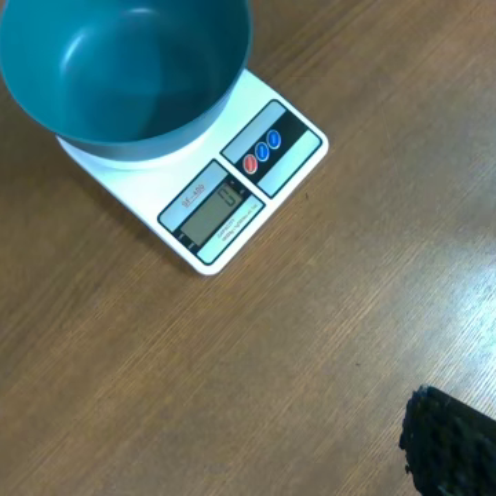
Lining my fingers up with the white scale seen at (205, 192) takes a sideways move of 0.1 cm right.
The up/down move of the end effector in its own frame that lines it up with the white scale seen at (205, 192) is 4.2 cm down.
